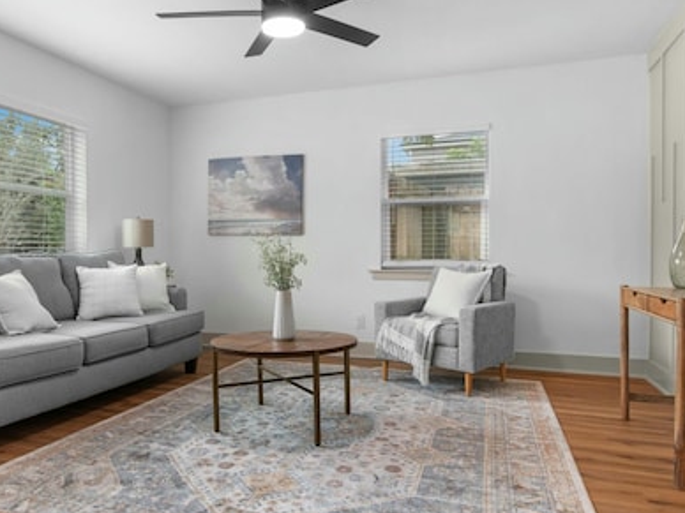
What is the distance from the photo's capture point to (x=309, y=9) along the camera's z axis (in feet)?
9.28

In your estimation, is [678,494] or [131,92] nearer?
[678,494]

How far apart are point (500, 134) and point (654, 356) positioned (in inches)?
82.5

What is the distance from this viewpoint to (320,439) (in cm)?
280

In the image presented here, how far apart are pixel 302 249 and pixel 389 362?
1444mm

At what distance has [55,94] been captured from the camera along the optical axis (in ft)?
13.9

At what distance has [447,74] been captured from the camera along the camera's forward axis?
196 inches

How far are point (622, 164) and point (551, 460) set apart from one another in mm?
2854

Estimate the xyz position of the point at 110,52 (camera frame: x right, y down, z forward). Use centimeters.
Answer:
(-179, -157, 413)

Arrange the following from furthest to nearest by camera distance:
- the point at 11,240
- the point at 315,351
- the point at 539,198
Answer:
the point at 539,198 > the point at 11,240 > the point at 315,351

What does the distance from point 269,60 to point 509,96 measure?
2.05 m

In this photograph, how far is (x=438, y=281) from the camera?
179 inches

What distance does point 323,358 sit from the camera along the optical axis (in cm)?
494

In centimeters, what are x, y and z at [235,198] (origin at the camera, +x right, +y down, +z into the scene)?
(-109, -59, 556)

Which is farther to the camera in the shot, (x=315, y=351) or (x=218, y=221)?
(x=218, y=221)

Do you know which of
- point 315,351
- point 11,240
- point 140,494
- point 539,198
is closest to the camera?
point 140,494

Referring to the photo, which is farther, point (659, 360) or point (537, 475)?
point (659, 360)

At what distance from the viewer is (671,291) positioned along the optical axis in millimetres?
2900

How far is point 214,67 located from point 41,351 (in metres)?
2.80

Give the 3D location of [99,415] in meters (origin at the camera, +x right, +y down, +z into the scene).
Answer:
(-1.46, 0.96, 3.23)

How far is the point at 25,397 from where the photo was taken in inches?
106

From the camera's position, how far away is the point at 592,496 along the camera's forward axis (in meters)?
2.31

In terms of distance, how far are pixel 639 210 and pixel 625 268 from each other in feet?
1.53
